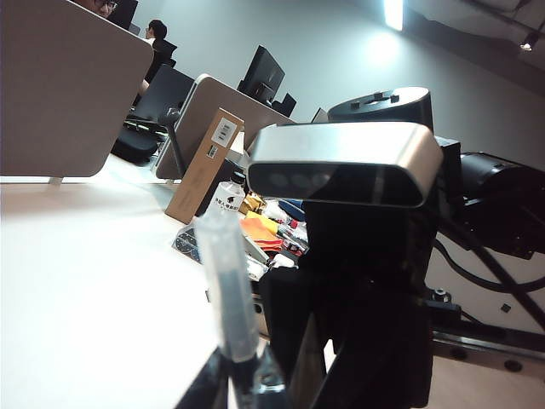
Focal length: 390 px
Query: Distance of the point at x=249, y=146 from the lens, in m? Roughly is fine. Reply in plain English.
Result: Along the camera's viewing axis, the point at x=249, y=146 is 1.40 m out.
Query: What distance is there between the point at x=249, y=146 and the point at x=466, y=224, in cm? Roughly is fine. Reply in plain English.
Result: The segment joining the point at x=249, y=146 and the point at x=466, y=224 has a length of 120 cm.
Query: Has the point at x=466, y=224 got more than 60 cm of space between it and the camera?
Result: No.
